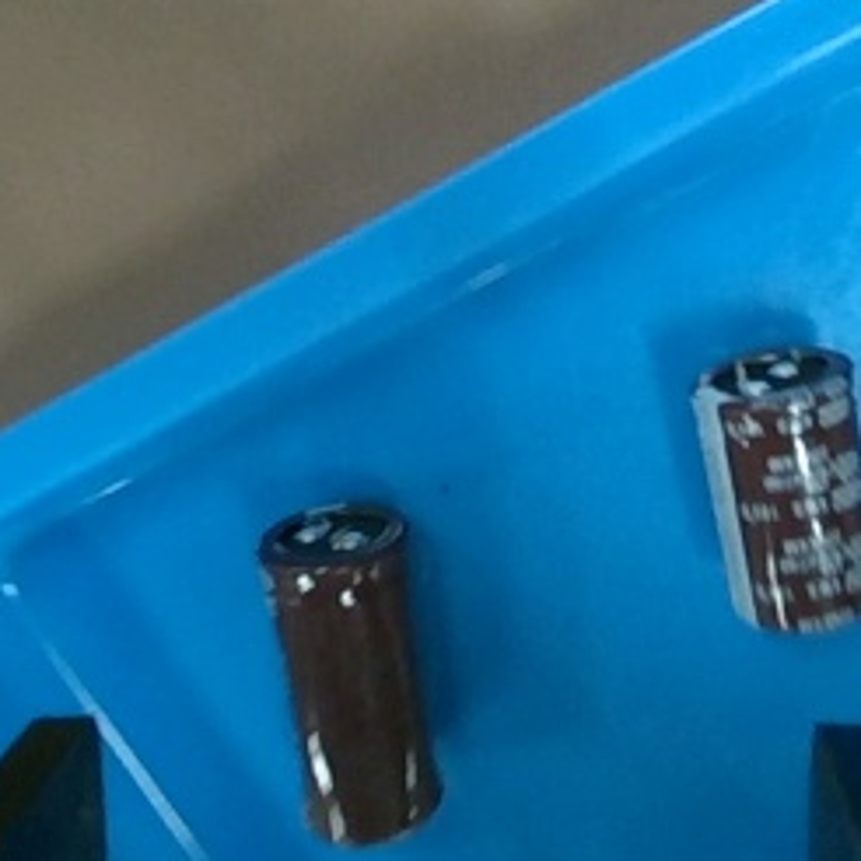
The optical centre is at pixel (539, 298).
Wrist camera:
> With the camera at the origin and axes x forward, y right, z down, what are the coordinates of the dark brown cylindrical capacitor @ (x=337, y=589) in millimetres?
251, -37, 54
